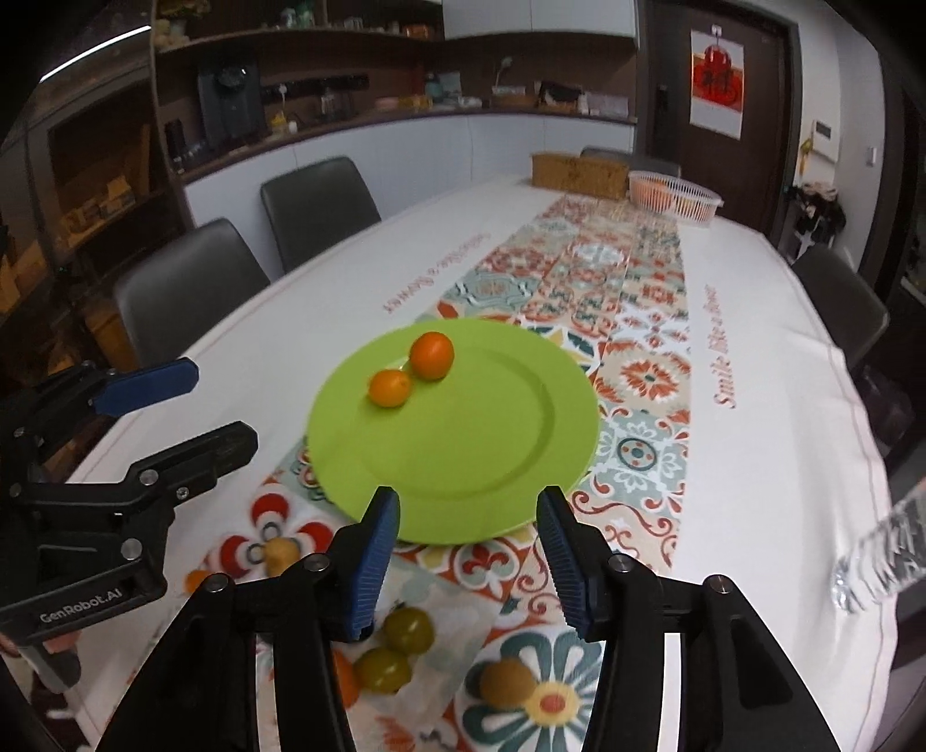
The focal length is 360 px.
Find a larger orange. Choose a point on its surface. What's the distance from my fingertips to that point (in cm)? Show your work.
Where the fingertips would meet: pixel (471, 496), depth ≈ 12.9 cm
Larger orange: pixel (432, 351), depth ≈ 28.0 cm
Forward = object depth - fingertip depth = 28.0 - 12.9 = 15.1 cm
Right of the fingertips ≈ -3.0 cm
Down from the fingertips ≈ -7.4 cm
Distance = √(forward² + right² + down²) = √(15.1² + (-3.0)² + (-7.4)²) = 17.1 cm
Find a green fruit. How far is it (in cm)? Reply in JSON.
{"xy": [406, 627], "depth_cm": 15.1}
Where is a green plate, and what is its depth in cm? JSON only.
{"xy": [477, 442], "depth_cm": 25.6}
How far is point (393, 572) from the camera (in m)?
0.195
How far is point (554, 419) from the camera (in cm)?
25.7
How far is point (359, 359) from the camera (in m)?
0.308
